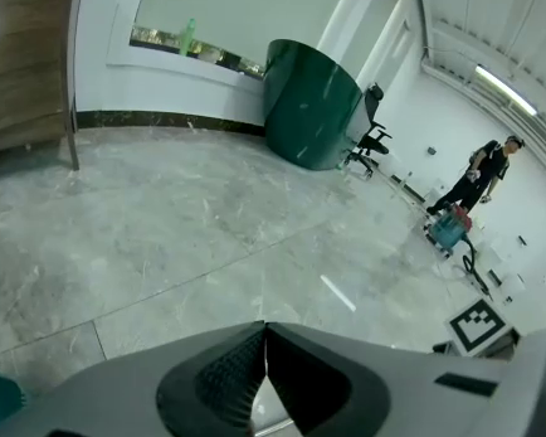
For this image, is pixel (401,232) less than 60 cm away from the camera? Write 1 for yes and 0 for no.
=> 0
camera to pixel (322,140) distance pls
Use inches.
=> 49.0 in
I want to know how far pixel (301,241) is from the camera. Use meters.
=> 0.699 m
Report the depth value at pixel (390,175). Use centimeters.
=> 379.1 cm
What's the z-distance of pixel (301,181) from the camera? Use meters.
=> 1.180 m
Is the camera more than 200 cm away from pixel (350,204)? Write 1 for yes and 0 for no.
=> 0
